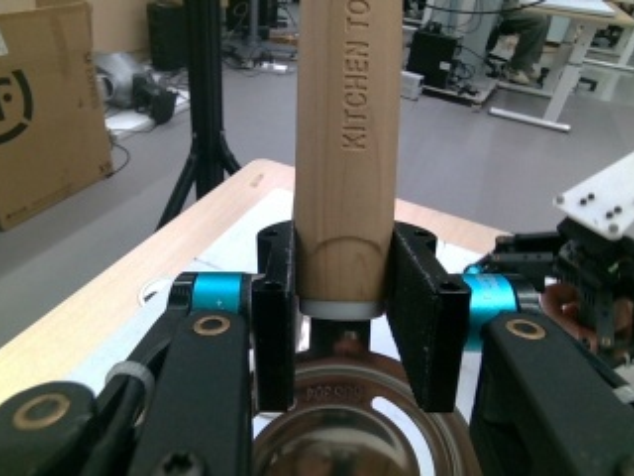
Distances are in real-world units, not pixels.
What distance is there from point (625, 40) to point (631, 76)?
0.682 metres

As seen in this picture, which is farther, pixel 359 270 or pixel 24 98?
pixel 24 98

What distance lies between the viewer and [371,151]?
0.312ft

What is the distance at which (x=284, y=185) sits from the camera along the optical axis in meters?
0.680

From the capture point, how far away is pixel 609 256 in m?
0.326

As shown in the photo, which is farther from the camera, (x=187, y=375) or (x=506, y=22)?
(x=506, y=22)

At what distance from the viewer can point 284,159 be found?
1969mm

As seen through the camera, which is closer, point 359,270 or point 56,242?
point 359,270

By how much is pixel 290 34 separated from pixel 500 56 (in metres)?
1.705

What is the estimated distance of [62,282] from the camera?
1244 mm

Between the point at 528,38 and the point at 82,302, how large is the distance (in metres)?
3.879

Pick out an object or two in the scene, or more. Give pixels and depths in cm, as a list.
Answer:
- kitchen ladle (347,149): 9.4 cm

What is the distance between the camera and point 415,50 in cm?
283.5

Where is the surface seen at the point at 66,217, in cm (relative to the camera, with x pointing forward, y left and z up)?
(149.3, 89.4, 7.4)

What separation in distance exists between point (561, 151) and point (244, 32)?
239.5 centimetres

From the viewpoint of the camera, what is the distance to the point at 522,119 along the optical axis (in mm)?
2734

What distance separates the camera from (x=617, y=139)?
2.661m

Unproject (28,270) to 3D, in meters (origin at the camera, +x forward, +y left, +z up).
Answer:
(1.270, 0.879, -0.100)
